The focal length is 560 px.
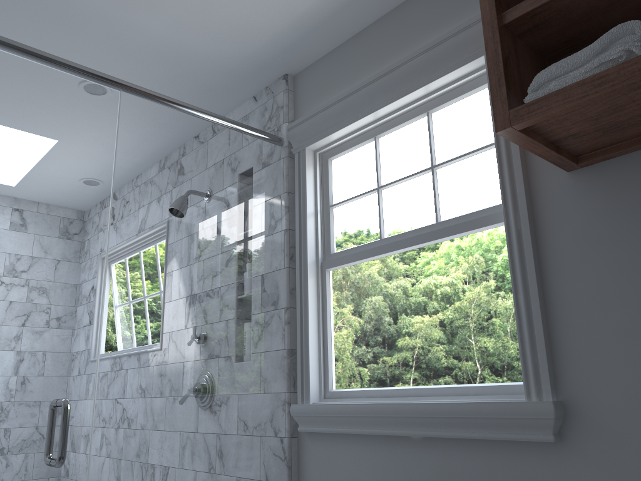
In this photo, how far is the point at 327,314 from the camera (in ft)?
6.99

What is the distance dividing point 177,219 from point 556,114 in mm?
5369

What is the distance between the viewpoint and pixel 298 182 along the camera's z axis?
230cm

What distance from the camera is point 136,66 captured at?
2398 millimetres

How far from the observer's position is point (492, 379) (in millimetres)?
12933

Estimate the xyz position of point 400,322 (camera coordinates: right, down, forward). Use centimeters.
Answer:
(205, 209, 1417)

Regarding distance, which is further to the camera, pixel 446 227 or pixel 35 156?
pixel 35 156

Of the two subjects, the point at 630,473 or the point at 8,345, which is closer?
the point at 630,473

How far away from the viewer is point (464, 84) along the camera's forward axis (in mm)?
1857

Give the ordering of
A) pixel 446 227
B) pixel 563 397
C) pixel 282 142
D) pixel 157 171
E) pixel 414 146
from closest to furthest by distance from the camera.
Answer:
pixel 563 397
pixel 446 227
pixel 282 142
pixel 414 146
pixel 157 171

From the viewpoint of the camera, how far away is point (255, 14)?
82.4 inches

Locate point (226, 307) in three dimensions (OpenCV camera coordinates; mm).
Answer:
(-918, 660, 5446)

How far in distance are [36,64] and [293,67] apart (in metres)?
4.29

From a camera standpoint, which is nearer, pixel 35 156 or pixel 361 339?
pixel 35 156

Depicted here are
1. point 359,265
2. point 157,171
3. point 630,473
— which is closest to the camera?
point 630,473

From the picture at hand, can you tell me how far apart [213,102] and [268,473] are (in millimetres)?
3150

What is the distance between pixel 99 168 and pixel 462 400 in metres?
5.73

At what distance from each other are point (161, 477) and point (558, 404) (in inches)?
156

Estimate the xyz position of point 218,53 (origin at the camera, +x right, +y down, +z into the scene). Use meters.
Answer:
(-0.43, -0.78, 2.33)

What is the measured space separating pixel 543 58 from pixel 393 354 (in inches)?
511

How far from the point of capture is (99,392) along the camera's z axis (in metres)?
5.27

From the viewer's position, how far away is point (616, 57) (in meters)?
1.07

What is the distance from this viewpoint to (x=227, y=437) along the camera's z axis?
465 cm
